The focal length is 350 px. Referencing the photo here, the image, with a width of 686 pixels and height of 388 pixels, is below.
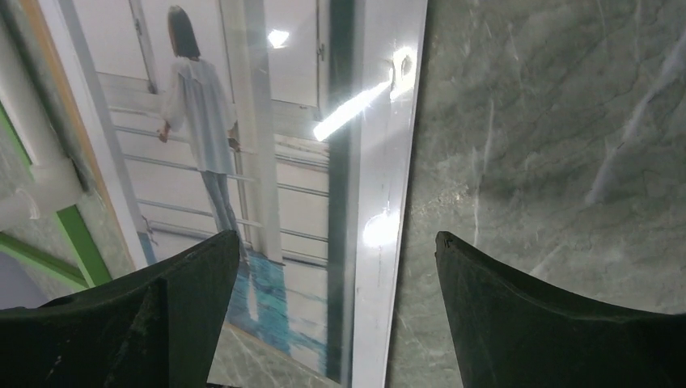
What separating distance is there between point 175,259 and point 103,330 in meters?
0.04

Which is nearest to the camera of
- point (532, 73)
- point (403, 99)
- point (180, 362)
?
point (180, 362)

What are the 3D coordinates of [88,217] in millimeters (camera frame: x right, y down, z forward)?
(-306, 30, 407)

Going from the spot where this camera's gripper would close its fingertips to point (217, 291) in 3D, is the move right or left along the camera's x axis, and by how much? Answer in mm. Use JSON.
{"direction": "left", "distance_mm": 41}

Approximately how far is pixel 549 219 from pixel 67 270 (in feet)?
2.06

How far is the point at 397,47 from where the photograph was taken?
5.88 inches

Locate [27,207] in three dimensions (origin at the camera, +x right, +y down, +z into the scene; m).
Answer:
(-0.304, 0.014, 0.327)

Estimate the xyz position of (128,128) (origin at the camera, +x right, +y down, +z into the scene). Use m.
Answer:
(-0.175, -0.051, 0.276)

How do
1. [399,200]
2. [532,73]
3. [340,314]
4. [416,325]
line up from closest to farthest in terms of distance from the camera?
[532,73] → [399,200] → [416,325] → [340,314]

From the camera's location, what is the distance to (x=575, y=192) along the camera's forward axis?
0.14m

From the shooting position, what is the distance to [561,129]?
5.34 inches

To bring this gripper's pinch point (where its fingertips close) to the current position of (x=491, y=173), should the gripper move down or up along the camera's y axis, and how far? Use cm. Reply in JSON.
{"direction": "up", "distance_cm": 2.7}

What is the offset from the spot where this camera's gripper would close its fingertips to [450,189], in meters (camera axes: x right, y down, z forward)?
(0.055, -0.020, 0.020)

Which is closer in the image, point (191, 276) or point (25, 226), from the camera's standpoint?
point (191, 276)

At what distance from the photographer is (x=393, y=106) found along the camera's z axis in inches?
6.36

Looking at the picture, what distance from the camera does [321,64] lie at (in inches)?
6.68

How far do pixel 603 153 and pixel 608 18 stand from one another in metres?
0.05

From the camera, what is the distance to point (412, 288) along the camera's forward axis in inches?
8.22

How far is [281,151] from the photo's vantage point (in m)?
0.21

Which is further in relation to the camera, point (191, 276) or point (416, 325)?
point (416, 325)

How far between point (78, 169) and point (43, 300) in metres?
0.53

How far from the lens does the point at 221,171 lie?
242 millimetres

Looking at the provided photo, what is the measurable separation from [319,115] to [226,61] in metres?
0.07

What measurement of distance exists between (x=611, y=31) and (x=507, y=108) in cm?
4.0

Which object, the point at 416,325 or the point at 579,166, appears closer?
the point at 579,166

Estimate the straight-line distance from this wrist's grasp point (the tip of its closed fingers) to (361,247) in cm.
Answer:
6.1

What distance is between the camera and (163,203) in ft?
0.98
